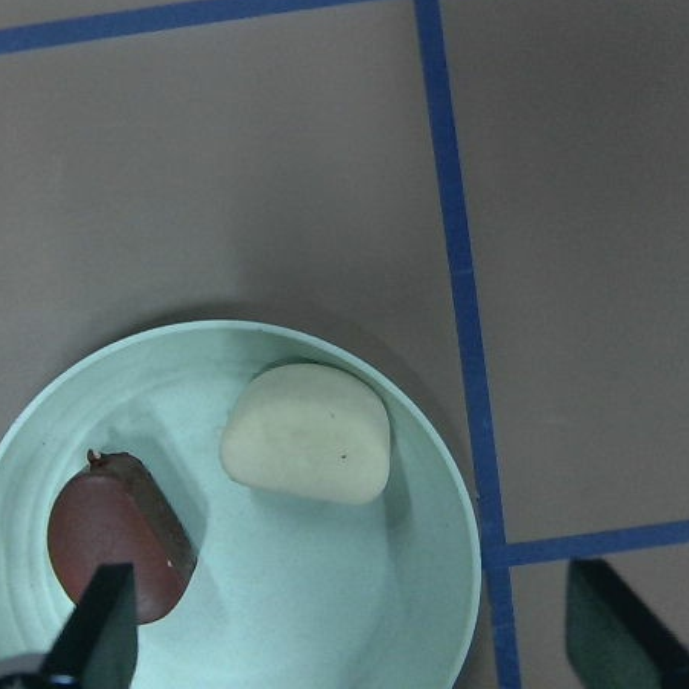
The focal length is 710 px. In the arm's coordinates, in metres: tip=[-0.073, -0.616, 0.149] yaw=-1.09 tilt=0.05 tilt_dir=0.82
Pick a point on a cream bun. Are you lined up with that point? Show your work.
Cream bun: at (306, 431)
Spot straight below the gripper: (330, 471)
Gap right in the image: about -0.008 m
Gap up in the image: about 0.014 m
Image right, in the arm's axes = (cos(yaw), sin(yaw)) = (cos(-1.09), sin(-1.09)) = (0.462, -0.887)
Image up, in the arm's axes = (-sin(yaw), cos(yaw)) = (0.887, 0.462)
Move = gap right * image right + gap up * image up = -0.008 * (0.462, -0.887) + 0.014 * (0.887, 0.462) = (0.009, 0.014) m
Target = tip + move = (-0.073, -0.616) + (0.009, 0.014) = (-0.064, -0.602) m
Length of the move = sqrt(0.009^2 + 0.014^2) = 0.017 m
Lined up (within 0.02 m)? 0.017 < 0.02, so yes
